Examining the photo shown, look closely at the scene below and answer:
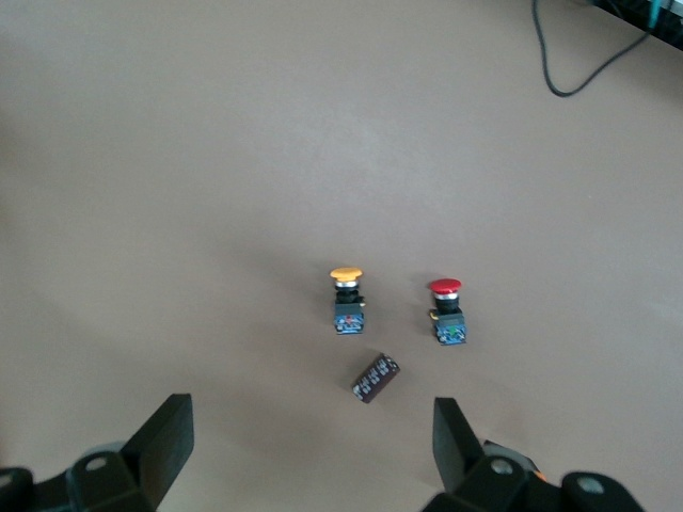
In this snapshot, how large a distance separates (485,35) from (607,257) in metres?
0.313

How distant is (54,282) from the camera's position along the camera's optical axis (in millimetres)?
543

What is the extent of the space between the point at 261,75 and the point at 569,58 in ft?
1.213

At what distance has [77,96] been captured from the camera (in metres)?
0.513

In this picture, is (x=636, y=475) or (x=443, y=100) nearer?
(x=443, y=100)

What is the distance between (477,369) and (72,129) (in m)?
0.605

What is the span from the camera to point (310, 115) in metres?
0.506

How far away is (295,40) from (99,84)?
25.0 cm

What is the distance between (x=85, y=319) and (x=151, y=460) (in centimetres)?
52.0

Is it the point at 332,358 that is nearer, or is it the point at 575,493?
the point at 575,493

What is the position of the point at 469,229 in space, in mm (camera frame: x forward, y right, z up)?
(517, 156, 35)

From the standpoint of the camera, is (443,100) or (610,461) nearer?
(443,100)

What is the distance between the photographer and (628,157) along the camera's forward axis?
1.640 ft

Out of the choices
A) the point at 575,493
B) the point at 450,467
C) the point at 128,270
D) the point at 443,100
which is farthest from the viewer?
the point at 128,270

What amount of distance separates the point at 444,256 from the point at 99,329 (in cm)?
46.5

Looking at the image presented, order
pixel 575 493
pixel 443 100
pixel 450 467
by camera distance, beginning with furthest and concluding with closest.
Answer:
pixel 443 100, pixel 450 467, pixel 575 493

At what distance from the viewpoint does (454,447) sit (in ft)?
0.387

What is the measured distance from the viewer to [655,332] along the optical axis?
0.525 metres

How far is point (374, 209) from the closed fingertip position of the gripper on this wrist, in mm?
377

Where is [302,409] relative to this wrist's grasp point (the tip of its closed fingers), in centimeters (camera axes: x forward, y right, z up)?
(39.0, -4.5, -14.4)

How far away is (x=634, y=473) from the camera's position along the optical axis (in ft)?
1.801

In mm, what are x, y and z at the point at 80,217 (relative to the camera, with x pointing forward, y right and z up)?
(531, -342, 53)

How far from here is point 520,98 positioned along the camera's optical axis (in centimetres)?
49.6

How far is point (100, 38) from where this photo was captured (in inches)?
19.80

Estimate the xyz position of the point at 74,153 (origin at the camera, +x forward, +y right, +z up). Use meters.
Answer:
(0.521, -0.344, 0.133)

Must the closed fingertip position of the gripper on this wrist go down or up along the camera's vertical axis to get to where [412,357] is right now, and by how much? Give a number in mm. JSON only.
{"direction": "down", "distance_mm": 71}

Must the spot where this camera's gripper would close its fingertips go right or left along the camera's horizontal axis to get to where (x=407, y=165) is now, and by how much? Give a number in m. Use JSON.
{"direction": "right", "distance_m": 0.088}
